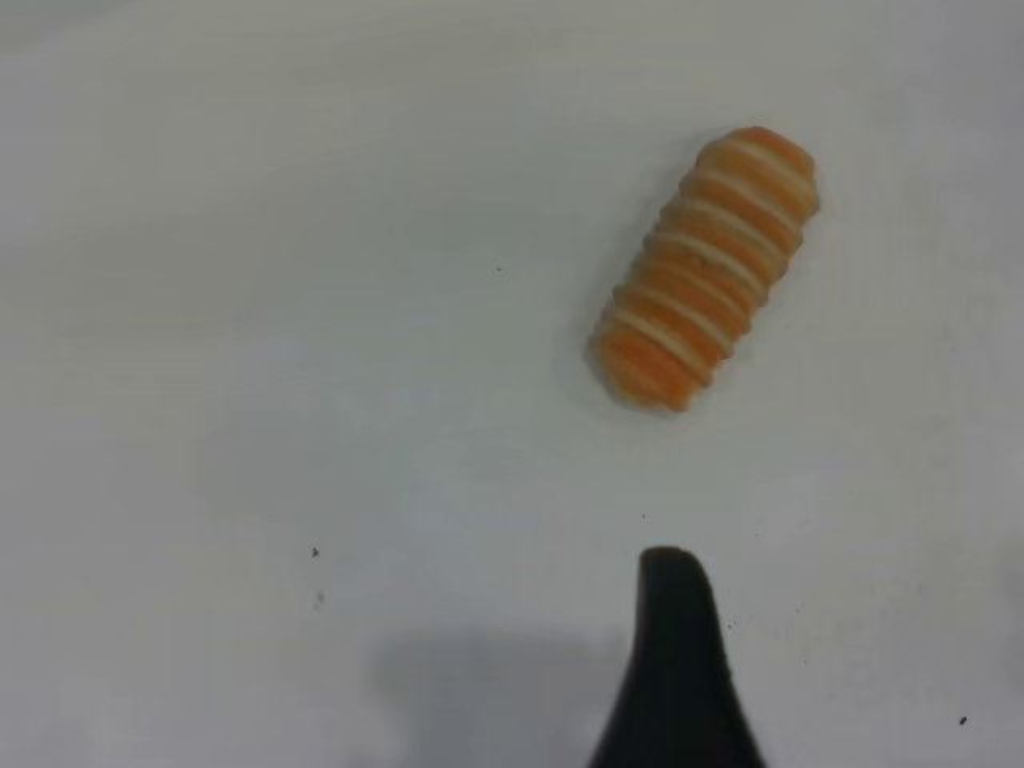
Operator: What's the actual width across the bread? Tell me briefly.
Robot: In reality, the bread is 63mm wide.
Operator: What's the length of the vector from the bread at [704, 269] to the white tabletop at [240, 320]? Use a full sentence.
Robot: The estimated distance from the white tabletop to the bread is 227mm.
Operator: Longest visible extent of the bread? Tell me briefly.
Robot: Lengthwise, the bread comes in at around 148mm.
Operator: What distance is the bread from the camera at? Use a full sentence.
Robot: From the look of it, the bread is 443mm from the camera.
